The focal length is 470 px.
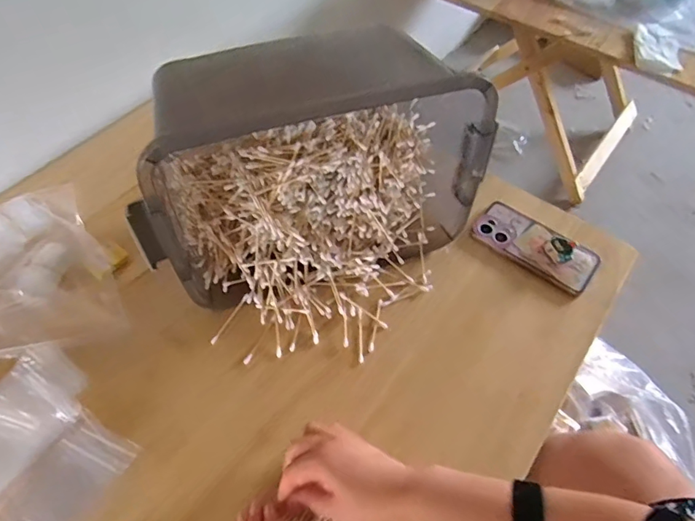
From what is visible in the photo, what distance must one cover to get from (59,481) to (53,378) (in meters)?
0.107

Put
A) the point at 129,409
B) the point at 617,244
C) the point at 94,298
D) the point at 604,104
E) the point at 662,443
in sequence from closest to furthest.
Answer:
the point at 129,409
the point at 94,298
the point at 617,244
the point at 662,443
the point at 604,104

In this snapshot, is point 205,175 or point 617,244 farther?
point 617,244

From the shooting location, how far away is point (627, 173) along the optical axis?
1589 mm

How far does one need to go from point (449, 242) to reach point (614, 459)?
305mm

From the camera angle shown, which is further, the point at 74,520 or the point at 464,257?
the point at 464,257

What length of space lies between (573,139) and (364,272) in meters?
1.271

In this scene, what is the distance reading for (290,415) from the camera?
0.522 m

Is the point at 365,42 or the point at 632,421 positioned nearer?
the point at 365,42

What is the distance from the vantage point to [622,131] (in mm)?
1692

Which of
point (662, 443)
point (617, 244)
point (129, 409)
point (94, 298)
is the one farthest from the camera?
point (662, 443)

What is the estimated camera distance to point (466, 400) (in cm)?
52.4

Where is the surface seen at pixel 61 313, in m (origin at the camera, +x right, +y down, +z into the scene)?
(-0.349, 0.064, 0.558)

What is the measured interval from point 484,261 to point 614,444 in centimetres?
25.7

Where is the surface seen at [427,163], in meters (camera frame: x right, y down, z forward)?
(0.108, -0.132, 0.641)

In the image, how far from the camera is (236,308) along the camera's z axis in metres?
0.573

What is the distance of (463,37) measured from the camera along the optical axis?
1943mm

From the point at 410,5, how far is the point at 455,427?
1064mm

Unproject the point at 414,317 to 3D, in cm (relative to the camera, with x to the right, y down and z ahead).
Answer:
(8.2, 7.0, 57.9)

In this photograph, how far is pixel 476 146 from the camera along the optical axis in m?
0.532

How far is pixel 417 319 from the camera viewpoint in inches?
22.67

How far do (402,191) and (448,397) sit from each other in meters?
0.264

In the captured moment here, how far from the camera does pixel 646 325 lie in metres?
1.215
